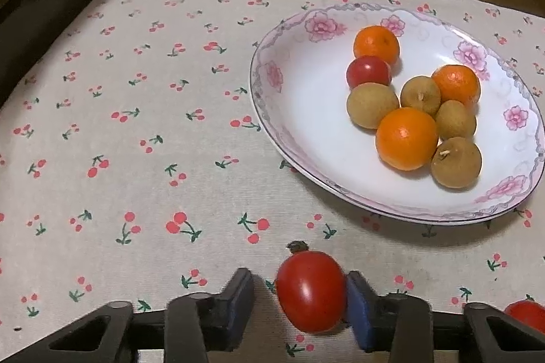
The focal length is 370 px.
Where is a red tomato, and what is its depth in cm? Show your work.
Position in the image: (311, 291)
Opposite edges: (294, 326), (328, 255)
Size in pixels = sqrt((328 - 294)^2 + (326 - 255)^2) = 79 px
Actual size: about 3.2 cm
Depth = focal length * actual size / size in pixels = 370 * 3.2 / 79 = 15.0 cm
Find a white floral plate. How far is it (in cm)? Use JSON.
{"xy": [302, 138], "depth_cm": 20.4}
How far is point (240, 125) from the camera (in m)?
0.221
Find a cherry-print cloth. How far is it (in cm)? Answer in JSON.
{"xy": [128, 138], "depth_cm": 21.0}
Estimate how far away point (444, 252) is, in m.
0.186
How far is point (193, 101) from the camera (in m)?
0.231
